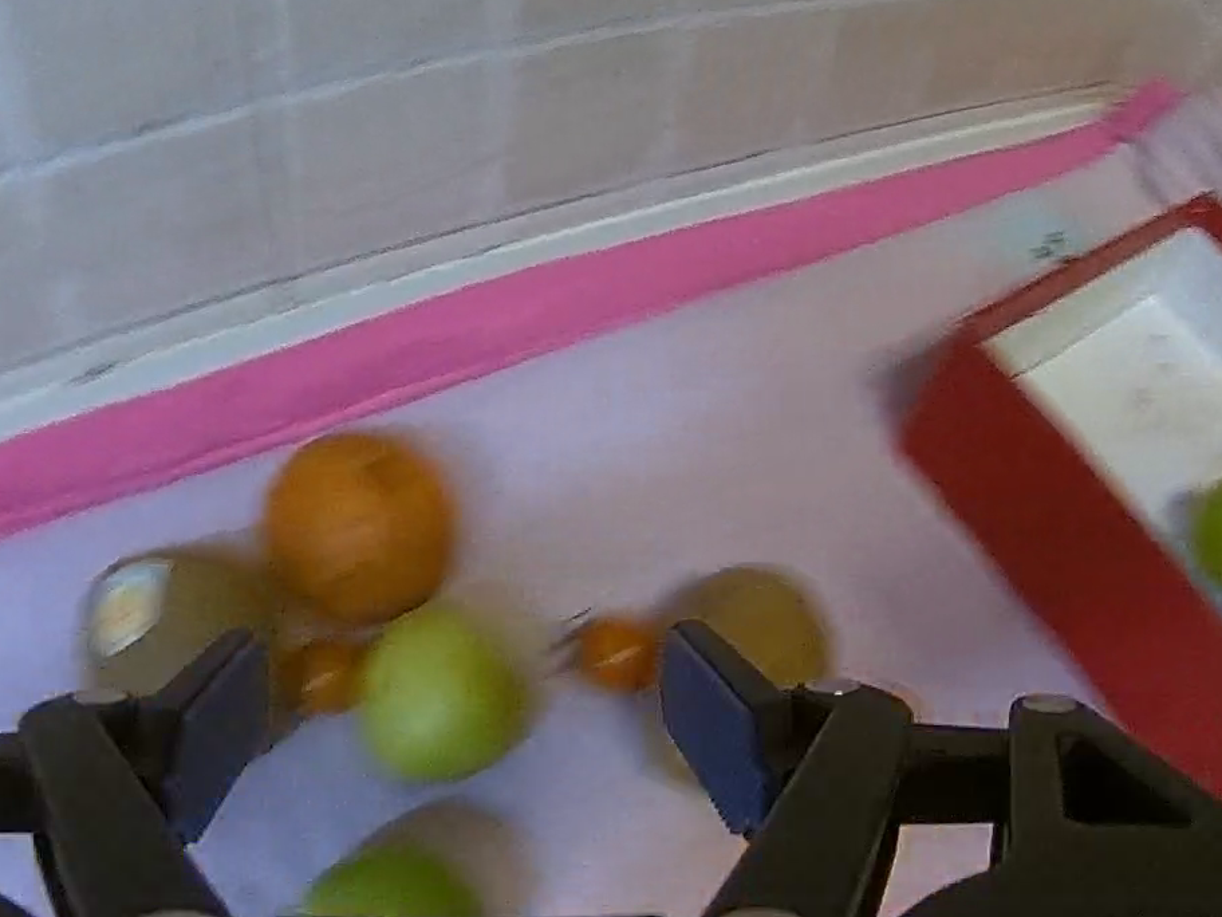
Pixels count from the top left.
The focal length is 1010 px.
Input: Is the green apple narrow enough for fingers limited to a 2 centimeters opening? Answer in JSON.
Output: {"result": false}
Input: Tell me: right or left, which way does the red box at (1120, 622) have to move to be centred across the width of the photo? Answer in JSON.
Output: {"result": "left"}
Input: To bring the red box at (1120, 622) to the green apple, is the motion to the right or to the left in the image? Answer in JSON.
Output: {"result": "left"}
